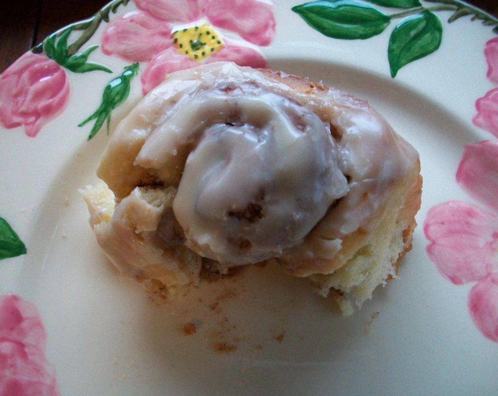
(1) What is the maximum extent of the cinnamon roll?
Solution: about 113 mm
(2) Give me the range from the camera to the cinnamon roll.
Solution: about 235 mm
